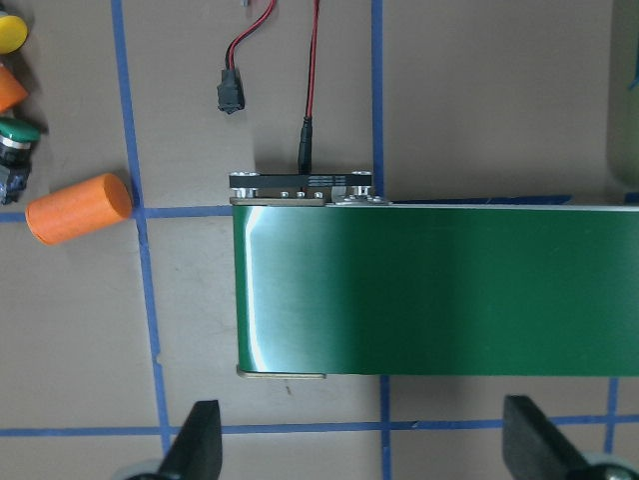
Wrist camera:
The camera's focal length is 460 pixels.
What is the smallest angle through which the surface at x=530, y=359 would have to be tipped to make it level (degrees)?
4

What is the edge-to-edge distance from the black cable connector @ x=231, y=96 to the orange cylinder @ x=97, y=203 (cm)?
12

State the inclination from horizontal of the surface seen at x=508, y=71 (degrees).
0

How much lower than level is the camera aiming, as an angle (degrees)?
79

